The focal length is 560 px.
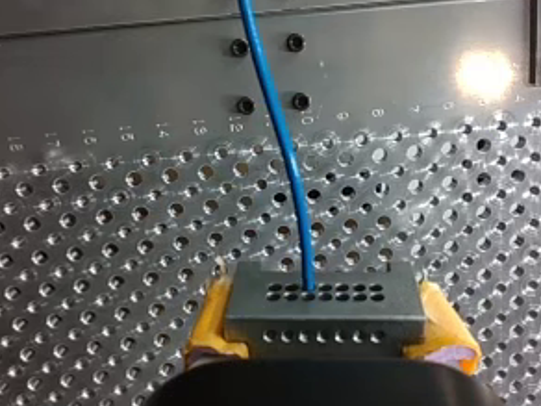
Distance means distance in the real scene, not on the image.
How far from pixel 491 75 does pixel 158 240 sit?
21.2 cm

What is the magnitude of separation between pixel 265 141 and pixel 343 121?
45 millimetres

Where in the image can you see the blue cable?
(280,121)

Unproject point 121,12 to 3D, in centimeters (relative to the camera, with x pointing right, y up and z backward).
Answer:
(-7.7, 9.9, -30.2)

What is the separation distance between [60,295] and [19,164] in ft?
0.260

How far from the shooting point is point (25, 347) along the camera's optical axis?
34.8cm

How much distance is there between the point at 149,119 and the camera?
0.315m

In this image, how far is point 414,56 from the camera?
0.304m

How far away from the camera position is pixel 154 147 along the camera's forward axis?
31.8cm

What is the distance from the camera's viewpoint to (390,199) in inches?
12.73

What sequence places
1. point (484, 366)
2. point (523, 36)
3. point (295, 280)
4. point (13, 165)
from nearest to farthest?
1. point (295, 280)
2. point (523, 36)
3. point (13, 165)
4. point (484, 366)

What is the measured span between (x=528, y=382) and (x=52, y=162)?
32.2cm

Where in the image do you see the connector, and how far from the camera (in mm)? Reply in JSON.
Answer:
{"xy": [325, 306], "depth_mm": 116}

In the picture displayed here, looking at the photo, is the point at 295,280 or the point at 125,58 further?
the point at 125,58

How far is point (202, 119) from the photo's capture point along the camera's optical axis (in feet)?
1.031

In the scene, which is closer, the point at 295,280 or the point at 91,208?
the point at 295,280

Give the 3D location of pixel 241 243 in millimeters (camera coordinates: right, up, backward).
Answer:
(-17, -24, -331)

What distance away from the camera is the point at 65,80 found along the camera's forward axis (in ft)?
1.020

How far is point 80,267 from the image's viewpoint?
336mm
